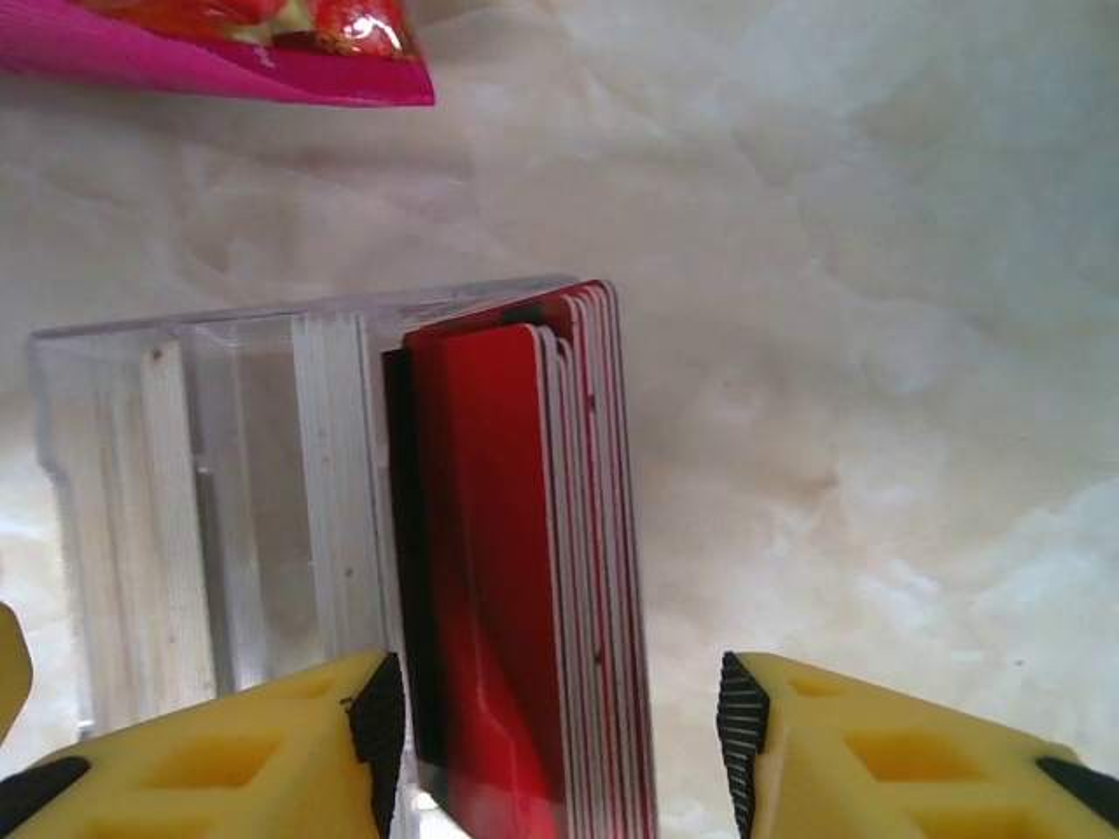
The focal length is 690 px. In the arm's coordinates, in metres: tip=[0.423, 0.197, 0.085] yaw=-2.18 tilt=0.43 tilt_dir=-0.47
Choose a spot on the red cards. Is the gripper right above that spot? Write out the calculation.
Red cards: pixel (500, 560)
Spot straight below the gripper: (564, 686)
Offset right in the image ≈ -0.008 m
Offset up in the image ≈ 0.017 m
Image right, in the arm's axes = (cos(yaw), sin(yaw)) = (cos(-2.18), sin(-2.18)) = (-0.572, -0.820)
Image up, in the arm's axes = (-sin(yaw), cos(yaw)) = (0.820, -0.572)
Move = offset right × image right + offset up × image up = -0.008 × (-0.572, -0.820) + 0.017 × (0.820, -0.572) = (0.019, -0.003) m
New position = tip + move = (0.423, 0.197) + (0.019, -0.003) = (0.442, 0.194) m
Length of the move = √(0.019² + (-0.003)²) = 0.019 m
Lined up (within 0.02 m)? 0.019 < 0.02, so yes
